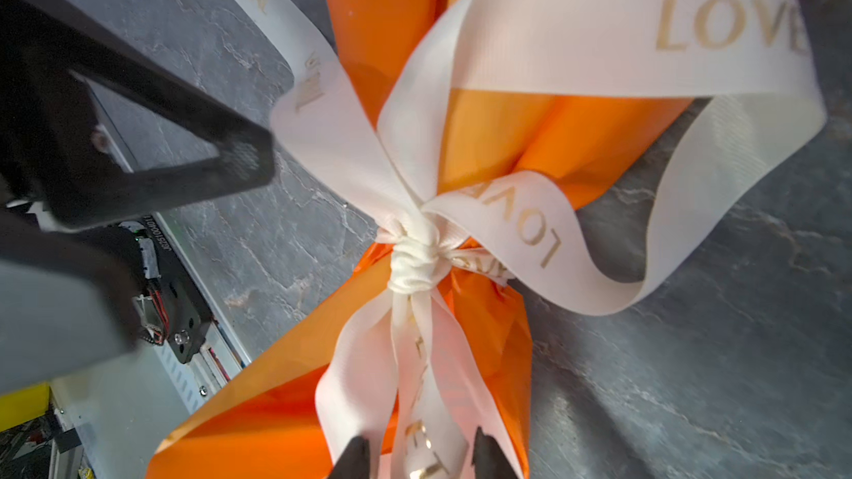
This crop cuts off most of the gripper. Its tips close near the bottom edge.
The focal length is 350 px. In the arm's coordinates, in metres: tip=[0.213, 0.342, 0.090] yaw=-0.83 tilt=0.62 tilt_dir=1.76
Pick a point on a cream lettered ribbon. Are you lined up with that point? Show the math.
Cream lettered ribbon: at (622, 30)
Where the gripper would land if lowered straight down: (417, 456)
Gap right in the image ≈ 0.041 m
Gap up in the image ≈ 0.097 m
Image right, in the arm's axes = (cos(yaw), sin(yaw)) = (cos(-0.83), sin(-0.83)) = (0.675, -0.738)
Image up, in the arm's axes = (-sin(yaw), cos(yaw)) = (0.738, 0.675)
Move = gap right · image right + gap up · image up = 0.041 · (0.675, -0.738) + 0.097 · (0.738, 0.675) = (0.099, 0.035) m
Goal = tip + move = (0.213, 0.342) + (0.099, 0.035) = (0.312, 0.377) m
Distance to move = √(0.099² + 0.035²) = 0.105 m
Lined up (within 0.02 m)? 0.105 ≥ 0.02, so no
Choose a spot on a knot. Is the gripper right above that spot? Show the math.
Knot: at (420, 266)
Where the gripper would land if lowered straight down: (417, 456)
Gap right in the image ≈ -0.008 m
Gap up in the image ≈ 0.046 m
Image right, in the arm's axes = (cos(yaw), sin(yaw)) = (cos(-0.83), sin(-0.83)) = (0.675, -0.738)
Image up, in the arm's axes = (-sin(yaw), cos(yaw)) = (0.738, 0.675)
Move = gap right · image right + gap up · image up = -0.008 · (0.675, -0.738) + 0.046 · (0.738, 0.675) = (0.029, 0.037) m
Goal = tip + move = (0.213, 0.342) + (0.029, 0.037) = (0.242, 0.379) m
Distance to move = √(0.029² + 0.037²) = 0.047 m
Lined up (within 0.02 m)? 0.047 ≥ 0.02, so no
